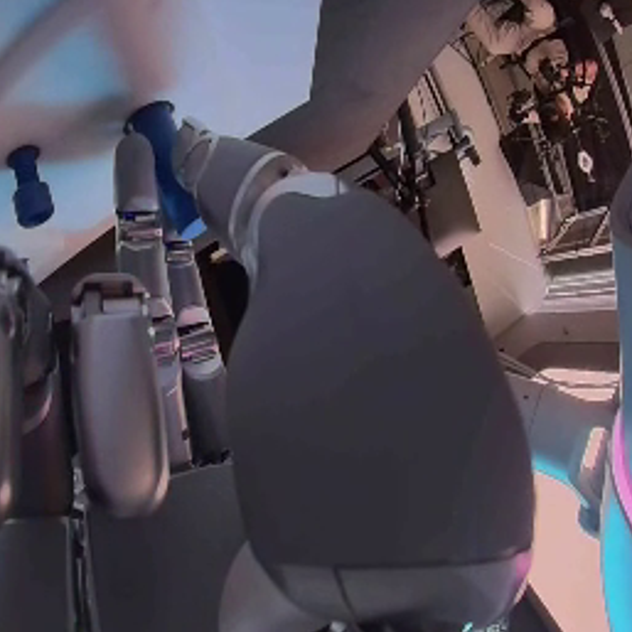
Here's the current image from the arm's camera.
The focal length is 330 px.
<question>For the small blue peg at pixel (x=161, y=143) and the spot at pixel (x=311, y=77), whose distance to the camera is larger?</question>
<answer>the spot at pixel (x=311, y=77)</answer>
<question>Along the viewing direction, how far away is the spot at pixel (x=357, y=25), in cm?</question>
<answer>approximately 15.6 cm</answer>
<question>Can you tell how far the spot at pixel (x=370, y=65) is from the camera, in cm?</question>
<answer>approximately 21.9 cm</answer>
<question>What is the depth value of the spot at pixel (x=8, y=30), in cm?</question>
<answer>approximately 4.2 cm</answer>
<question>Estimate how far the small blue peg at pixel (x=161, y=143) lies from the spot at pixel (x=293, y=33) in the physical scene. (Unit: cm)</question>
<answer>approximately 7.1 cm</answer>
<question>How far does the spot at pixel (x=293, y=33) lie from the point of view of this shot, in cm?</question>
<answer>approximately 12.3 cm</answer>
